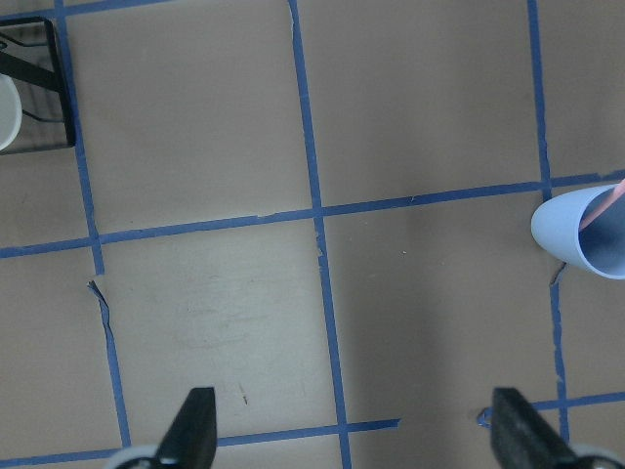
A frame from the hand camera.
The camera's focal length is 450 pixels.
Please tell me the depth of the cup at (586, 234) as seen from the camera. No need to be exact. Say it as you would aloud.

Forty-seven centimetres

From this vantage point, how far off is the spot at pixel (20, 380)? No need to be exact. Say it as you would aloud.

Fifty centimetres

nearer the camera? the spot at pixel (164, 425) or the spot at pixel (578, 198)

The spot at pixel (578, 198)

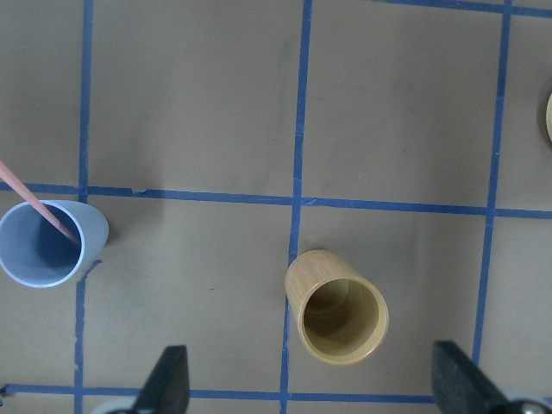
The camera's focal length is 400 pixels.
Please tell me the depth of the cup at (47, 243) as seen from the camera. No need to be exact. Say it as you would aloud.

Forty-three centimetres

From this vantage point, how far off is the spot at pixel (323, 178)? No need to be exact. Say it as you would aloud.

Forty-seven centimetres

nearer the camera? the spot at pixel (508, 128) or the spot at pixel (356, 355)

The spot at pixel (356, 355)

